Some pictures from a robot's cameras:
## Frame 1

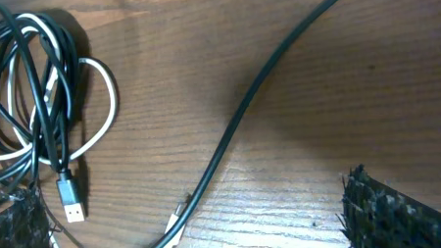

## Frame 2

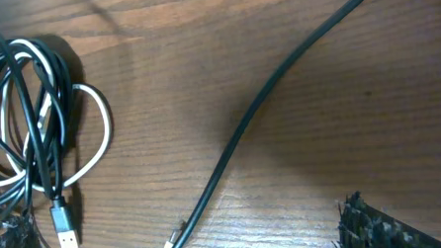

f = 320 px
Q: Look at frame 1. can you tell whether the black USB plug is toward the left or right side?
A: left
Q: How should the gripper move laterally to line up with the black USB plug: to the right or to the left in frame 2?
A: left
